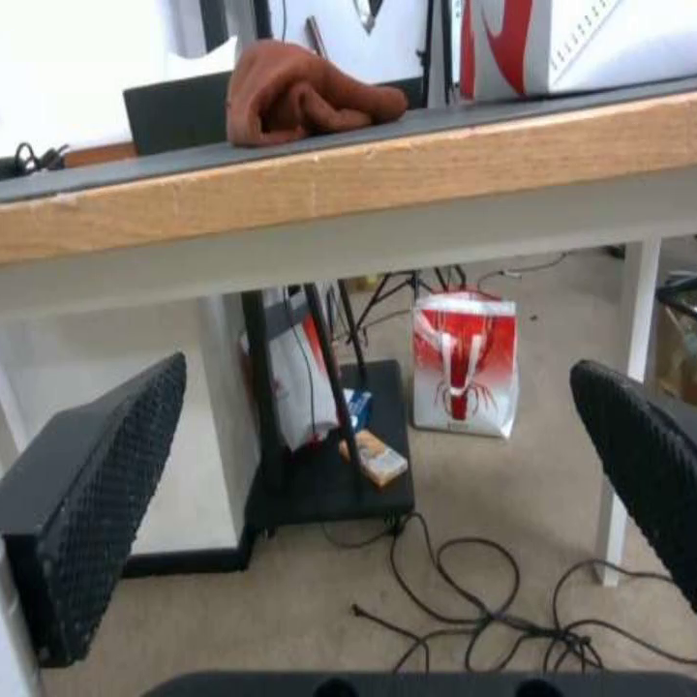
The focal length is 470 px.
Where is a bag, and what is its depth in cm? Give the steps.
Position in the image: (467, 385)
Endpoints: (414, 364), (516, 364)
Size in pixels = 516 - 414 = 102 px
True size: about 28.6 cm
Depth = focal length * true size / size in pixels = 470 * 28.6 / 102 = 131.8 cm
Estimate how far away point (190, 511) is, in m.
1.041
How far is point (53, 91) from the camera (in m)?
0.954
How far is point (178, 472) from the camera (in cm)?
101.0
